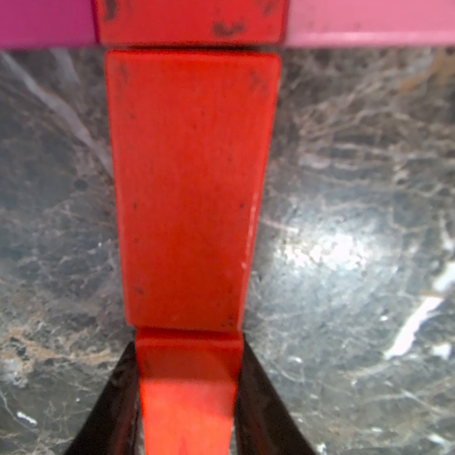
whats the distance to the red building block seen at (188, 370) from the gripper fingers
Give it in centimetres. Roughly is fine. 2
